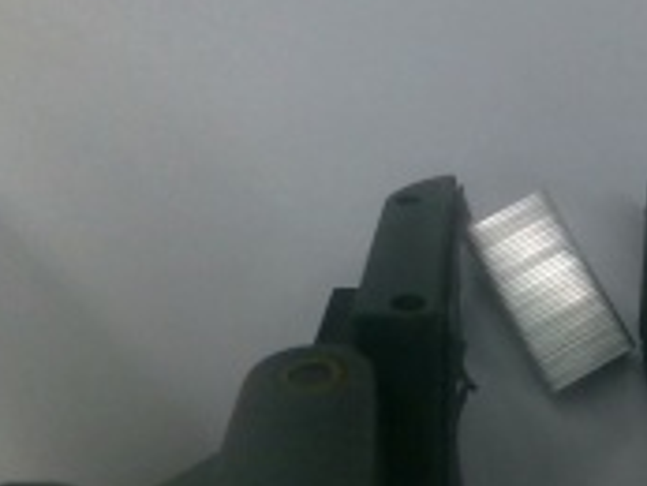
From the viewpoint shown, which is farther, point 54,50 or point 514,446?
point 54,50

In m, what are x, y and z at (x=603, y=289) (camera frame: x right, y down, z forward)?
(0.038, 0.007, 0.107)

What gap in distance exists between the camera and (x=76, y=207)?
0.415 feet

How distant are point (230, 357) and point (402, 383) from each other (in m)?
0.05

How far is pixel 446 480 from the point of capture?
75mm

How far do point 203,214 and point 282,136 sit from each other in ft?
0.05

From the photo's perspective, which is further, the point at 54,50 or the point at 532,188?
the point at 54,50

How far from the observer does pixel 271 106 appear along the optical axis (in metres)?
0.12

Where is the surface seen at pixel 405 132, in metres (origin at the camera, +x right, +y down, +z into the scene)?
(0.012, -0.016, 0.117)

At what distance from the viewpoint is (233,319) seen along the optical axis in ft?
0.39

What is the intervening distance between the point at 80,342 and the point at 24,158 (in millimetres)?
29

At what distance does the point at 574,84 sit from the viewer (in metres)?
0.11

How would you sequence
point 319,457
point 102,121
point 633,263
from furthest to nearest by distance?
1. point 102,121
2. point 633,263
3. point 319,457

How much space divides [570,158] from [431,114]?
2.1cm

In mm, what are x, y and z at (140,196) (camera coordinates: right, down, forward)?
(-26, -7, 125)

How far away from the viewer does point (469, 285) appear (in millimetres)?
111

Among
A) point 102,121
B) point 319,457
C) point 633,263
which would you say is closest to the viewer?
point 319,457

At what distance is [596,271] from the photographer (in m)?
0.11

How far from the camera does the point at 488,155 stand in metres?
0.11

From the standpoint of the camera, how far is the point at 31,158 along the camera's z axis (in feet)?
0.42

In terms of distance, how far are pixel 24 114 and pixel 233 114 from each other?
3.2 cm

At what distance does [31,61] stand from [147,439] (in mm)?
60

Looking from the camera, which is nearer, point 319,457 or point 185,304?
point 319,457
